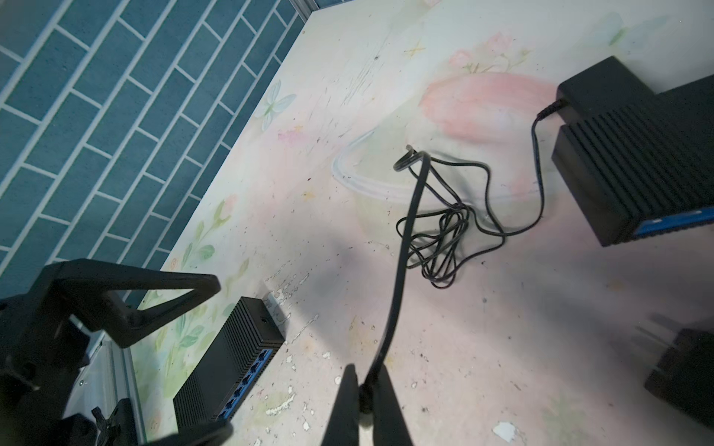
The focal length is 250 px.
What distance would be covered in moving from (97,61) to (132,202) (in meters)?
0.22

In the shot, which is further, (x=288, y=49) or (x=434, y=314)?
(x=288, y=49)

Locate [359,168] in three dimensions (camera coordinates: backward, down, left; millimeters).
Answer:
(-300, -72, 4)

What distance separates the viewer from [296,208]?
13.23 inches

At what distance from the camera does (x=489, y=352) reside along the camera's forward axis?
0.567ft

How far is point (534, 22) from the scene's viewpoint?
0.24 metres

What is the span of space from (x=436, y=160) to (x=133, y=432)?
514mm

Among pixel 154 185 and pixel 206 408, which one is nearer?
pixel 206 408

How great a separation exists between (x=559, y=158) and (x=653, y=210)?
2.33 inches

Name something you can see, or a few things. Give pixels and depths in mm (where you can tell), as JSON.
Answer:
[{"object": "black cable", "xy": [404, 247]}, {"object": "blue ports", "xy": [251, 373], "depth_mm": 258}]

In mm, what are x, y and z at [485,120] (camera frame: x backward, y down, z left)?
(-235, -99, -114)

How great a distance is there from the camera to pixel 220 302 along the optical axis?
1.165 ft

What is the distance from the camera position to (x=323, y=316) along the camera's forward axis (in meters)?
0.26

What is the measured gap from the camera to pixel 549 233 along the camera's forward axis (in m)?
0.18

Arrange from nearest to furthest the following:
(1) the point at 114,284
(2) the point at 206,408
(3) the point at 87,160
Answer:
1. (1) the point at 114,284
2. (2) the point at 206,408
3. (3) the point at 87,160

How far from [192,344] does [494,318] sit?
0.39m

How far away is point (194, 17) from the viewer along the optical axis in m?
0.45

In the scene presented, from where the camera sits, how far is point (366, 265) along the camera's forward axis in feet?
0.81
